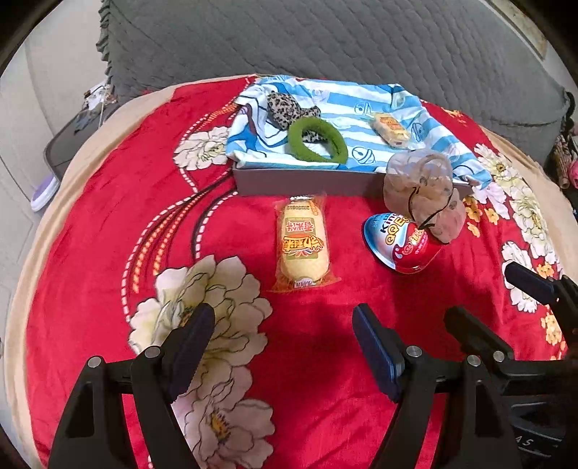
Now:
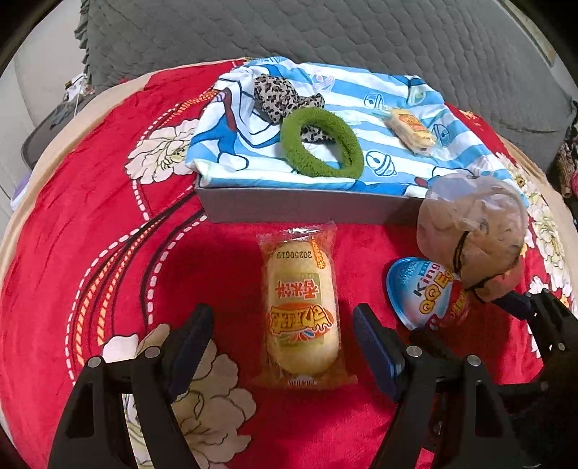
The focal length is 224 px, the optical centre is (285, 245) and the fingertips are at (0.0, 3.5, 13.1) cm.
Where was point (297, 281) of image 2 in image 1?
[300, 221]
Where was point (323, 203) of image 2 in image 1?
[318, 178]
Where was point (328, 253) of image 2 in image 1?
[321, 208]
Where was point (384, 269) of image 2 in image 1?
[362, 222]
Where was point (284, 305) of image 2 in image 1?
[292, 235]
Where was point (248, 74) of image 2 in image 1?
[262, 92]
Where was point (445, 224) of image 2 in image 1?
[401, 187]
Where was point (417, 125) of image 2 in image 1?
[395, 125]
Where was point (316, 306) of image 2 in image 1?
[312, 236]
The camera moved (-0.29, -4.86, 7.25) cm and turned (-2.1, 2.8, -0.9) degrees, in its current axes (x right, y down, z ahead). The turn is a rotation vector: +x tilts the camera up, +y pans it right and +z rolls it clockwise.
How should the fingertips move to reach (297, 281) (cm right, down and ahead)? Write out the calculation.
In image 1: (300, 221)
Lens distortion: small
Without the rotation = (300, 221) rotated by (2.1, -2.8, 0.9) degrees = (290, 213)
Disparity in y = 213 - 281 = -68 px
Pixels from centre = 213 - 245 = -32 px
Depth = (focal length · move down - pixels from centre · move ahead) / disparity = (224 · (-4.86) - (-32) · 7.25) / (-68) = (-1088.64 - (-232)) / (-68) = -856.64 / (-68) = 12.6 cm
Right of the camera = (x - centre x) · depth / focal length = (297 - 285) · 12.6 / 224 = 0.7 cm
Down from the camera = (y - centre y) · depth / focal length = (281 - 245) · 12.6 / 224 = 2.0 cm
From the fingertips = (right, down, depth) - fingertips = (0.7, 2.0, 12.6) - (0.0, 3.5, 13.1) = (0.7, -1.5, -0.5) cm
Between the fingers? maybe
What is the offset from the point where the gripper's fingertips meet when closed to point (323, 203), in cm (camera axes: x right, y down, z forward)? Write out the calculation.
In image 1: (318, 178)
Lens distortion: too large to triangulate
Estimated depth ≈ 15.0 cm
Right of the camera = (x - centre x) · depth / focal length = (323 - 285) · 15.0 / 224 = 2.5 cm
Down from the camera = (y - centre y) · depth / focal length = (203 - 245) · 15.0 / 224 = -2.8 cm
From the fingertips = (right, down, depth) - fingertips = (2.5, -2.8, 15.0) - (0.0, 3.5, 13.1) = (2.5, -6.3, 1.9) cm
Between the fingers? no
